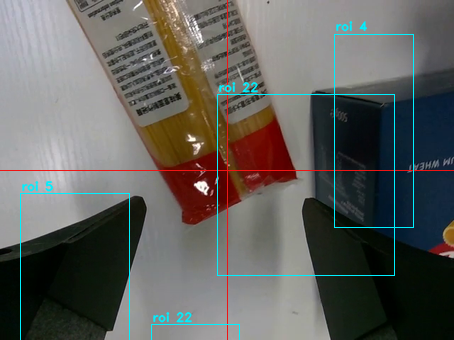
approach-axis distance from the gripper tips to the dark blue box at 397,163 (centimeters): 0.6
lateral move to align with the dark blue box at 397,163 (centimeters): right by 8.5
